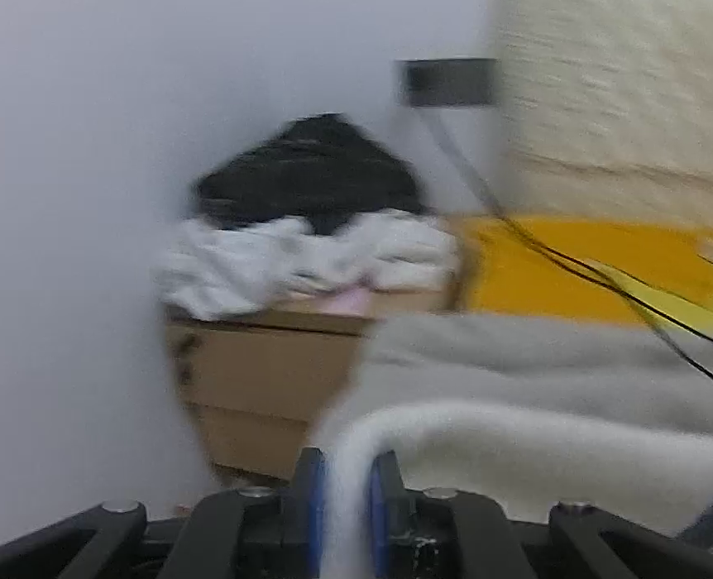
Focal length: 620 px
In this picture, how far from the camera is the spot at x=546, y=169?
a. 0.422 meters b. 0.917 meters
b. 0.917 meters

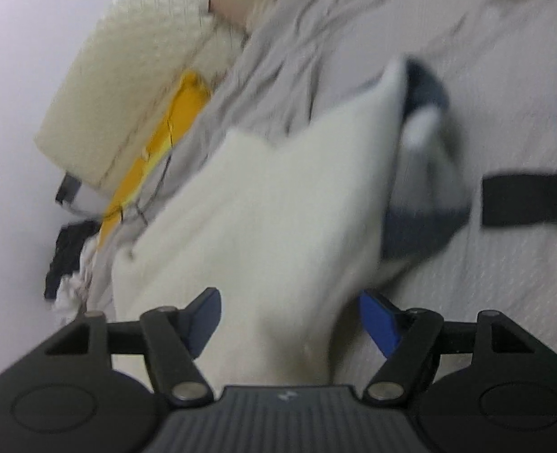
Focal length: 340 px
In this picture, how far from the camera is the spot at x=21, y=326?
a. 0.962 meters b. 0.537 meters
a. 0.962 meters

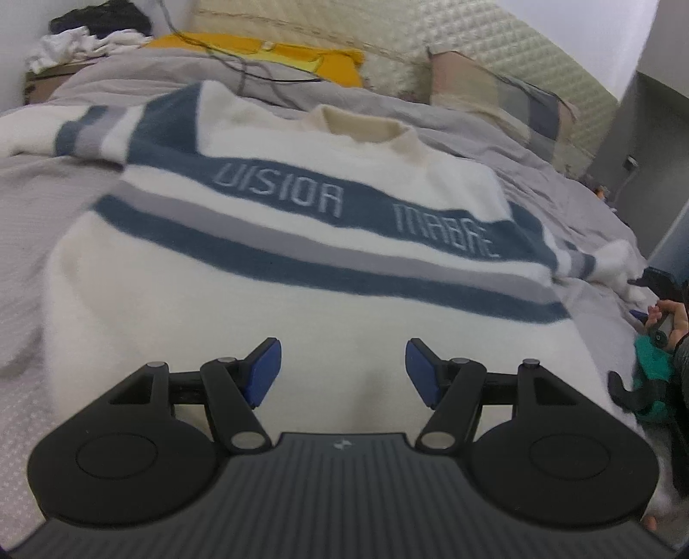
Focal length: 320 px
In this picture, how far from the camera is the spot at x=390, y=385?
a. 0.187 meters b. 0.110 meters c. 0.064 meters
a. 0.187 meters

